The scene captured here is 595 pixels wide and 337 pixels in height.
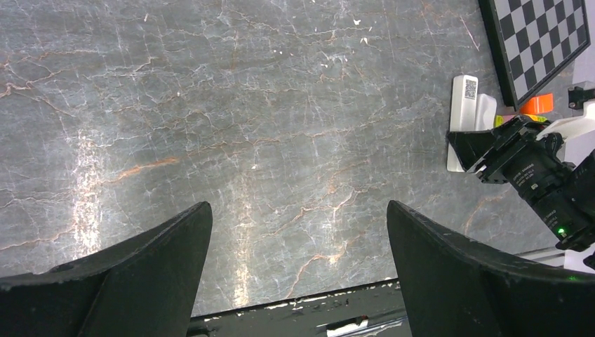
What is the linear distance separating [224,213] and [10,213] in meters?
0.173

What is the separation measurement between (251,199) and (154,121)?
0.126 meters

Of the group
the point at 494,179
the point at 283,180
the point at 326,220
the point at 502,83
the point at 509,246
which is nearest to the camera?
the point at 283,180

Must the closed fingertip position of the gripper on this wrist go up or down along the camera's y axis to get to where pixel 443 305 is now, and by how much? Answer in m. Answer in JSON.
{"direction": "down", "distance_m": 0.022}

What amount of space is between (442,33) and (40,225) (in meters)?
0.543

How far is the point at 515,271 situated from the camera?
6.5cm

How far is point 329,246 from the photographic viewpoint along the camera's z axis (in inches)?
15.38

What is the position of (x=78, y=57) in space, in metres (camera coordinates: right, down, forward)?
(-0.191, -0.095, 0.255)

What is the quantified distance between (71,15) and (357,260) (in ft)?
1.325

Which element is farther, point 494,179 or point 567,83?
point 567,83

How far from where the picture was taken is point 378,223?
1.403ft

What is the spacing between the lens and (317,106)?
36.7cm

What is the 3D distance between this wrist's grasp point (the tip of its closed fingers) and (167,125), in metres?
0.201

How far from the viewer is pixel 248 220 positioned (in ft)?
1.107

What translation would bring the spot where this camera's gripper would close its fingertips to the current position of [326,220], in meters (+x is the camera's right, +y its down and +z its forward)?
(0.033, 0.046, 0.237)

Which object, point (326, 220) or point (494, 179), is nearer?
point (326, 220)

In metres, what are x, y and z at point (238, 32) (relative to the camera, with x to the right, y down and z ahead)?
(-0.067, -0.143, 0.316)

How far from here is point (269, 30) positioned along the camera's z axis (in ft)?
1.088

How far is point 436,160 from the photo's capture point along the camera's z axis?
18.63 inches

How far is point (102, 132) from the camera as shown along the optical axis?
26.8 centimetres

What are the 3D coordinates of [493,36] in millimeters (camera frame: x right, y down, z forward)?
(318, -222, 499)

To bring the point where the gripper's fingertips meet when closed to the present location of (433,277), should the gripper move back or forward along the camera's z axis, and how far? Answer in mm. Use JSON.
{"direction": "back", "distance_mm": 53}

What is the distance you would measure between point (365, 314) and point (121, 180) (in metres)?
0.356

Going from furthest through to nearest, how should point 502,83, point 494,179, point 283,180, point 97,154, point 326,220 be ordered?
point 502,83
point 494,179
point 326,220
point 283,180
point 97,154

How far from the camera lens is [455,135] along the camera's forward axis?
0.464 meters

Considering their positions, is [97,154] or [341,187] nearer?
[97,154]

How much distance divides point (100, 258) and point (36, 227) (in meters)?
0.241
